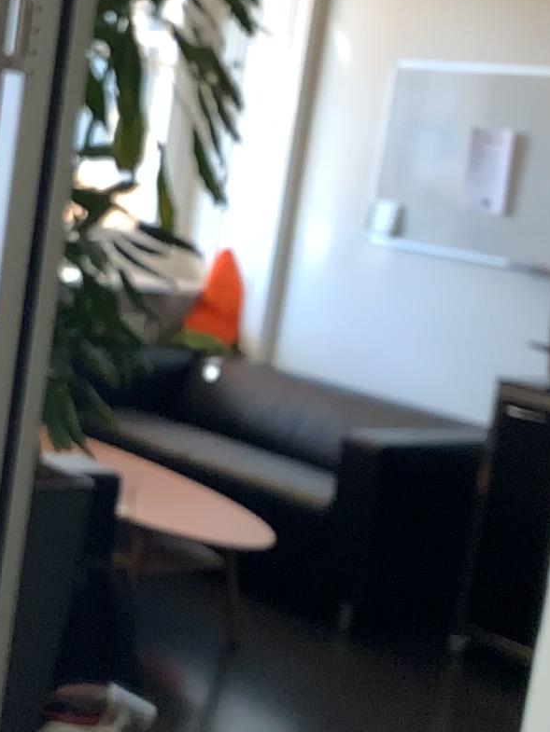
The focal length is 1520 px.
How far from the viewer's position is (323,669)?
445 cm

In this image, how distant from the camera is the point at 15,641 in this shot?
304 centimetres

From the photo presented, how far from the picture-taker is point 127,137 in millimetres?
2725

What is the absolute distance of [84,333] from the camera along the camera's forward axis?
2909mm

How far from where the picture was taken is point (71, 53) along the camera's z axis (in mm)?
2040

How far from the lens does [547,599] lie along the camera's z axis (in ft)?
4.38

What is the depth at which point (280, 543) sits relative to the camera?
4827 mm

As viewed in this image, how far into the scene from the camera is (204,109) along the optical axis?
2.97m

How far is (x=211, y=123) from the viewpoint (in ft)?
9.75
